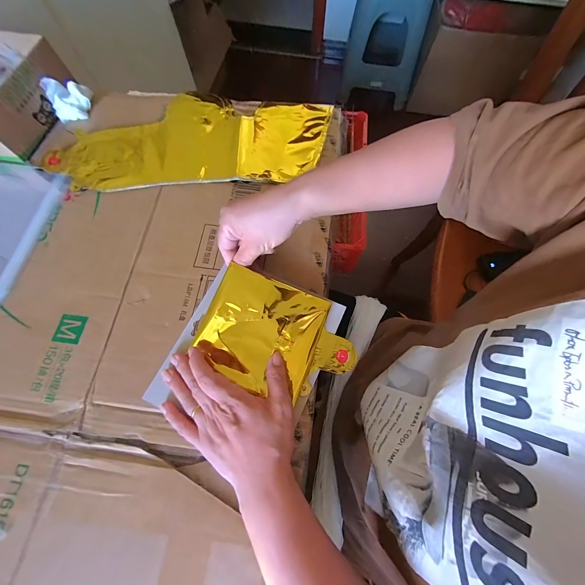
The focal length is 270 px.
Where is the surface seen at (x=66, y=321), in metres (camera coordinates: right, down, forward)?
(-0.273, 0.035, 0.329)

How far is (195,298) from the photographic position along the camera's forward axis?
340 mm

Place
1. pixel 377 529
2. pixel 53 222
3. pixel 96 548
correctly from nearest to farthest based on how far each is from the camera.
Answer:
pixel 96 548, pixel 377 529, pixel 53 222

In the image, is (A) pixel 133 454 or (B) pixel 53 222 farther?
(B) pixel 53 222

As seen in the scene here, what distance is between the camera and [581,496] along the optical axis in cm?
14.7

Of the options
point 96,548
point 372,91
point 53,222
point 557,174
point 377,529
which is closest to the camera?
point 557,174

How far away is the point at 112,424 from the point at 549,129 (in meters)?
0.484

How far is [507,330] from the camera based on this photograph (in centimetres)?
20.2

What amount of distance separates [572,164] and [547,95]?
0.691 meters

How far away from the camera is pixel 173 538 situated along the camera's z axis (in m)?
0.259

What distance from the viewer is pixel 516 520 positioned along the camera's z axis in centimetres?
15.5

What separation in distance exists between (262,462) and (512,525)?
0.175m

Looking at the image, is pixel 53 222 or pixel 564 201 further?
pixel 53 222

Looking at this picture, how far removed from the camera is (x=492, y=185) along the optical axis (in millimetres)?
248

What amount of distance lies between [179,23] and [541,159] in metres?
1.876

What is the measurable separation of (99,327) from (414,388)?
379 millimetres

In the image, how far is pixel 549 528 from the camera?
0.146 meters

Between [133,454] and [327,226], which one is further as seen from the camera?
[327,226]

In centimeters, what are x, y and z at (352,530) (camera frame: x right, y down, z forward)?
(7.9, 31.7, 36.4)

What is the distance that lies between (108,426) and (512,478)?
1.169 feet

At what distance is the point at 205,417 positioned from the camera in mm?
272

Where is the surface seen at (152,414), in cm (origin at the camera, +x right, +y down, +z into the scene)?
(-15.2, 13.2, 29.6)

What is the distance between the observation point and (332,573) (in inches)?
8.25
